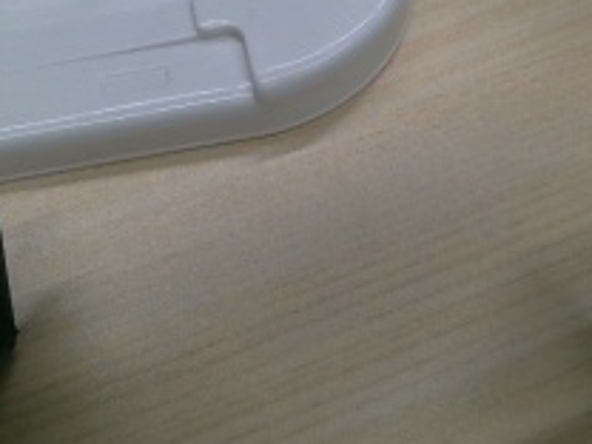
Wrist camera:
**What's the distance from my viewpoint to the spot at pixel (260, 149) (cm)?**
roughly 11.4 centimetres

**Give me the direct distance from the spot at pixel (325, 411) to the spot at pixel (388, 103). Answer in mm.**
roughly 58 millimetres

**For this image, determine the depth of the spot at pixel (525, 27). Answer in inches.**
roughly 5.1 inches

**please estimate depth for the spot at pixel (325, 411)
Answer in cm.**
roughly 9.6 centimetres

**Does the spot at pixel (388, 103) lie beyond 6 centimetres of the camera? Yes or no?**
yes

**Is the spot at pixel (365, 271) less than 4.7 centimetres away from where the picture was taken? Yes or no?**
no

